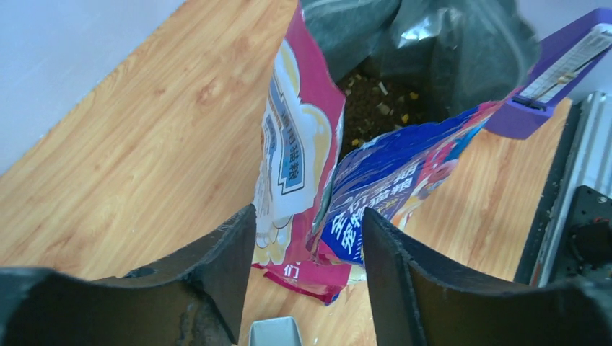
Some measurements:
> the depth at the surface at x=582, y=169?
The camera sees the surface at x=582, y=169 at a depth of 0.528 m.
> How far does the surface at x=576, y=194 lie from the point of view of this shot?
The camera is separated from the surface at x=576, y=194 by 0.506 m.
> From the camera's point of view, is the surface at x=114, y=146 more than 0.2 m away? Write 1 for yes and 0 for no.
1
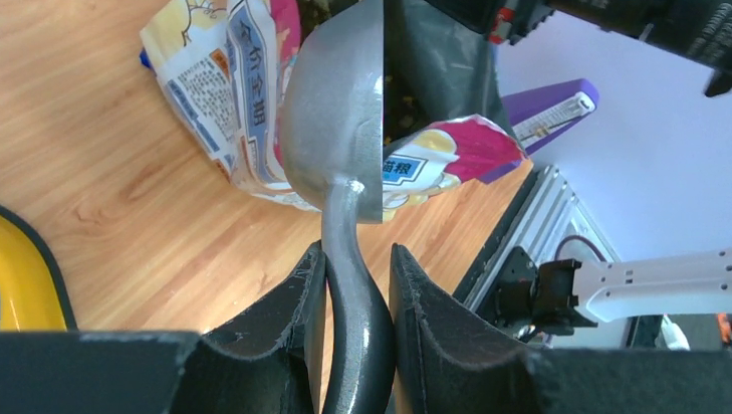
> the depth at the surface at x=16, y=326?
The camera sees the surface at x=16, y=326 at a depth of 0.318 m.
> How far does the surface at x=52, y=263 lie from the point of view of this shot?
The camera is separated from the surface at x=52, y=263 by 0.368 m.
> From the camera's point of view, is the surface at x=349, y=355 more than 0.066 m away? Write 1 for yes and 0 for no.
1
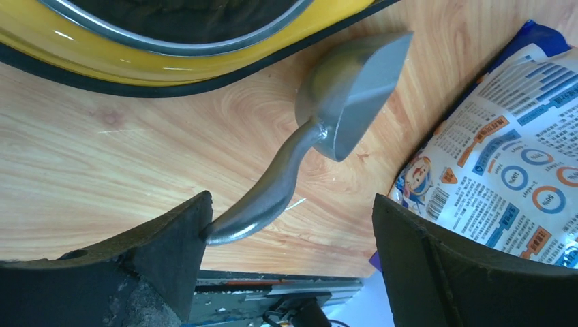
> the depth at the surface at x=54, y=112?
The camera sees the surface at x=54, y=112 at a depth of 0.145 m.
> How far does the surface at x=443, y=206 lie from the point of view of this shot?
The camera is separated from the surface at x=443, y=206 by 0.347 m.
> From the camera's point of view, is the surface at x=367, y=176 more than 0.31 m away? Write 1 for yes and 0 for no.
1
